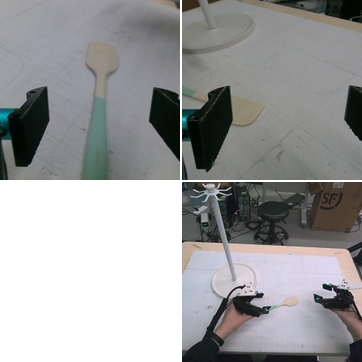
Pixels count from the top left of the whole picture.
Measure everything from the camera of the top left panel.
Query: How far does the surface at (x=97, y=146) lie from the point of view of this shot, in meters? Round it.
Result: 0.14 meters
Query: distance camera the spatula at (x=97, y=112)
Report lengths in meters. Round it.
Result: 0.16 meters
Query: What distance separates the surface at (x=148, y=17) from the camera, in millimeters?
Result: 335 millimeters
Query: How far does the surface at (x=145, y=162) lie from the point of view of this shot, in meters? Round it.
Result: 0.14 meters
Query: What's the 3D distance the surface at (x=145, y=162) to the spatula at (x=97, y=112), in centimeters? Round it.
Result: 6 centimeters
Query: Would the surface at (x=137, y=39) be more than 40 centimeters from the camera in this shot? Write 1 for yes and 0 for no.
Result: 0
